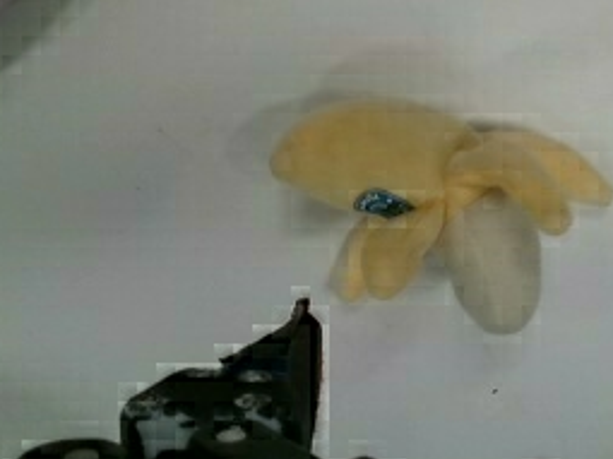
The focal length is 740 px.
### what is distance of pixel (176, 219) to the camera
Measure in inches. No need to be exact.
12 in

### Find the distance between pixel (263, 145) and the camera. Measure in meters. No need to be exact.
0.31 m

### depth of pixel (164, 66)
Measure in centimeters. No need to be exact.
30 cm

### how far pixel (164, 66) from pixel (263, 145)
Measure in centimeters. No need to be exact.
5 cm

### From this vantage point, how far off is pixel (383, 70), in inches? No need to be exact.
12 in

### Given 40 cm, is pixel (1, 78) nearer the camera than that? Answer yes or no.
yes

